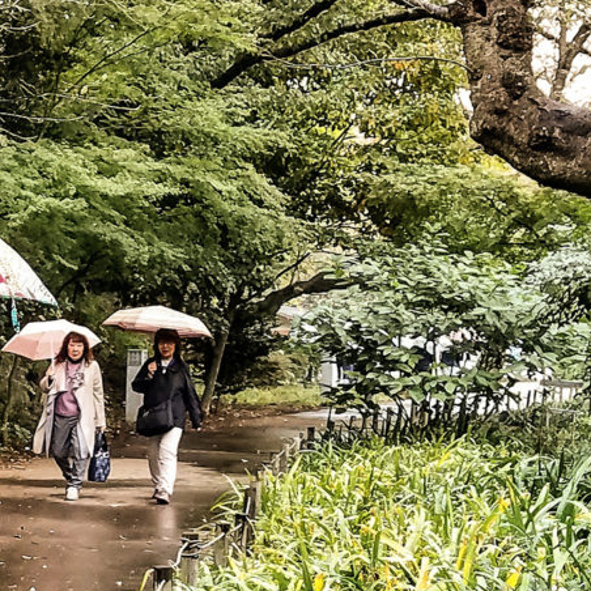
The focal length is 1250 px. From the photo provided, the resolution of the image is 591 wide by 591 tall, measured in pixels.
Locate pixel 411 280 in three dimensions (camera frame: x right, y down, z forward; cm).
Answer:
(117, -15, 1302)

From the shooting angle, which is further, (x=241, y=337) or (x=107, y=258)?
(x=241, y=337)

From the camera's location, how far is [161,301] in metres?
20.1

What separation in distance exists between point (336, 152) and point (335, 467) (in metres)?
9.50

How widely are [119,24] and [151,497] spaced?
5111 mm

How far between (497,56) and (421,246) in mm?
9556

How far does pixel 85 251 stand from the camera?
1387 centimetres

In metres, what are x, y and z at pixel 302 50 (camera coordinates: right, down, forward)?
(0.08, -3.37, 17.54)

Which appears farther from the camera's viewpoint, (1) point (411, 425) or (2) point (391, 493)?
(1) point (411, 425)

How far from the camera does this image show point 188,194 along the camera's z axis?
14.9 metres

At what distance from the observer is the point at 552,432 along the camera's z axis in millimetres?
13536

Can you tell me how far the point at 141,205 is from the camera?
522 inches

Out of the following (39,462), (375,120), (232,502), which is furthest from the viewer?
(375,120)

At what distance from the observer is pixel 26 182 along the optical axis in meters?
12.1

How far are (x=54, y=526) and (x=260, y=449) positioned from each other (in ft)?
24.3

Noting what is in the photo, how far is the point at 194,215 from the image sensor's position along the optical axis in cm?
1473

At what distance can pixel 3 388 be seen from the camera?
16570 millimetres

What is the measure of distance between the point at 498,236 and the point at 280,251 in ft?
10.6

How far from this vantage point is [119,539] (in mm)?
9954

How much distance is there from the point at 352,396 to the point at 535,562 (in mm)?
6698

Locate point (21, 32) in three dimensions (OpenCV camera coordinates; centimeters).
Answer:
(-295, -284, 1339)

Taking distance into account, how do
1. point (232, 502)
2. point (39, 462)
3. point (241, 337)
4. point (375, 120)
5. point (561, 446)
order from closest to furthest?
point (232, 502) < point (561, 446) < point (39, 462) < point (375, 120) < point (241, 337)

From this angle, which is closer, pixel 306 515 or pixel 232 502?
pixel 306 515
